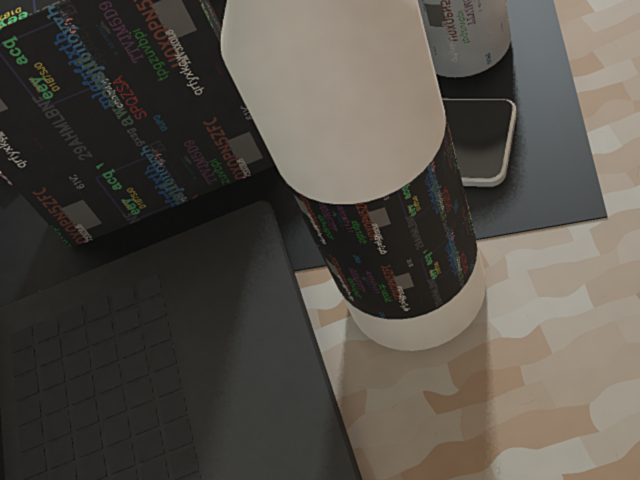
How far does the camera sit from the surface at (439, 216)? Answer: 469 millimetres.
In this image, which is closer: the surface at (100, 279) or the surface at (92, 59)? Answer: The surface at (92, 59).
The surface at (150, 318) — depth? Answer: 612 millimetres.
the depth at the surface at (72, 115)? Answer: 588 millimetres.
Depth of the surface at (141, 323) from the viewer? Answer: 613 millimetres.
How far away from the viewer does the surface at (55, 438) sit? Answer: 580 millimetres.
